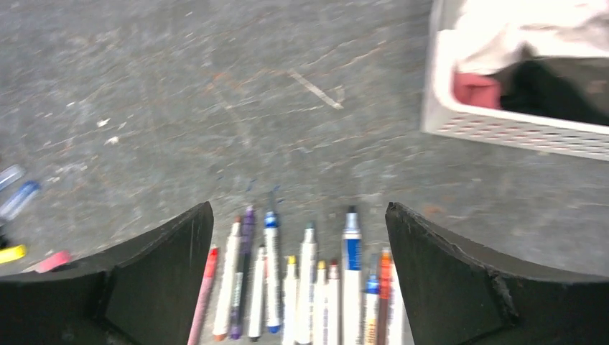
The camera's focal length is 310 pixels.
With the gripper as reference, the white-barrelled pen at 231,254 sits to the left.
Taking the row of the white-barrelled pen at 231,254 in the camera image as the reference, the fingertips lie above it.
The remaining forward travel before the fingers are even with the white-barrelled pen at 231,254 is 0.046 metres.
